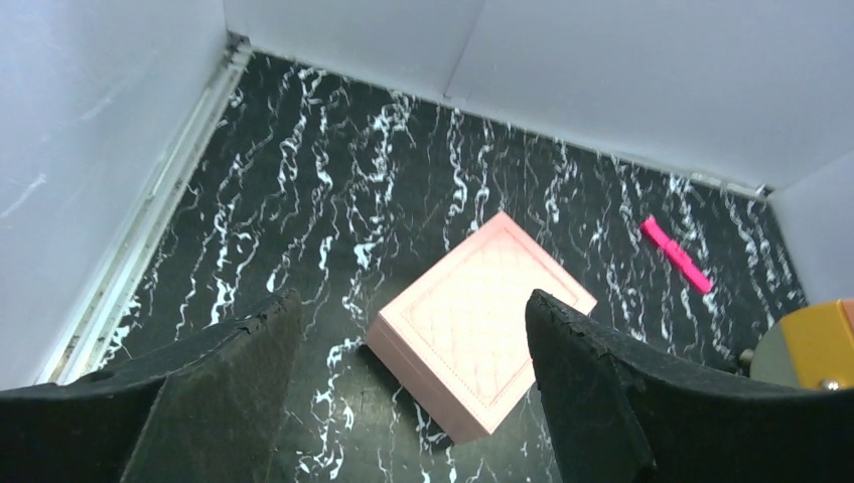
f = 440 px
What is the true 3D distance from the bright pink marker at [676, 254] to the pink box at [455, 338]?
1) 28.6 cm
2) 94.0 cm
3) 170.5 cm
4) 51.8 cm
4) 51.8 cm
